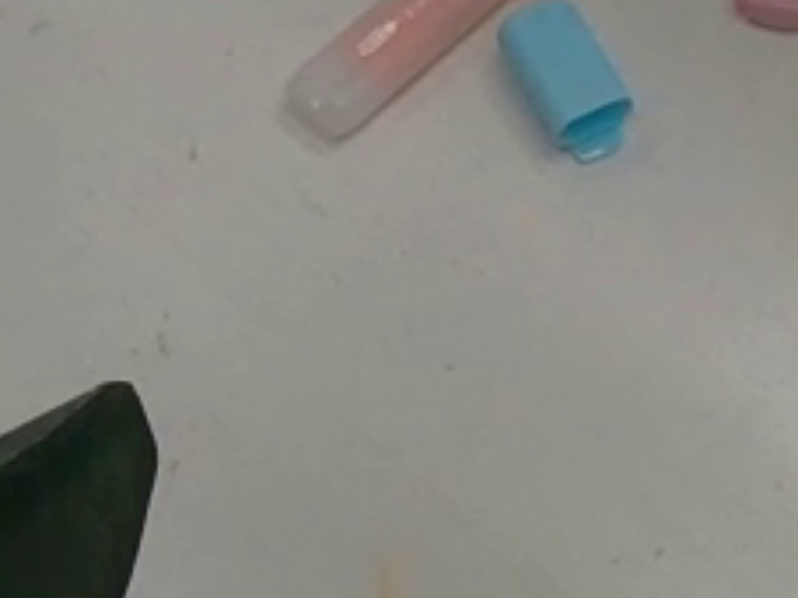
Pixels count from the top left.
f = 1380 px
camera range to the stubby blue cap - 14.5 inches
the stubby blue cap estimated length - 1.8 inches
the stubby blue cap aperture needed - 0.9 inches
